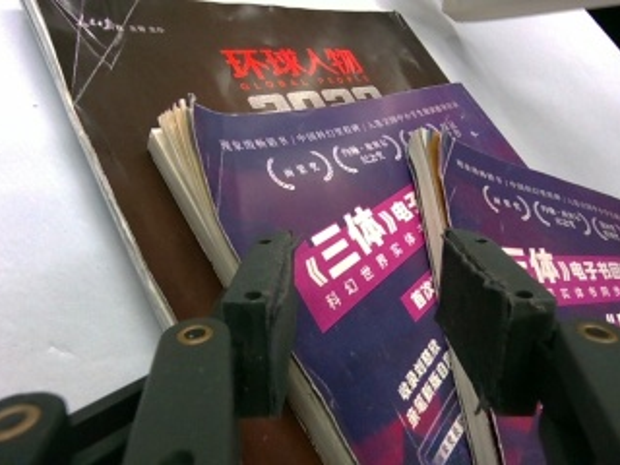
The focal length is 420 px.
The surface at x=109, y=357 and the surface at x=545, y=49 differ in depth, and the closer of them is the surface at x=109, y=357.
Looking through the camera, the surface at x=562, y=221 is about twenty centimetres away.
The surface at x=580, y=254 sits nineteen centimetres from the camera.
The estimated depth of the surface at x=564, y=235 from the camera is twenty centimetres.
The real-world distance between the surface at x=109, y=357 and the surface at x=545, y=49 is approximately forty-three centimetres.
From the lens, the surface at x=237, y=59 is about nineteen centimetres away.
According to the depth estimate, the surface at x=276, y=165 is fifteen centimetres from the camera.
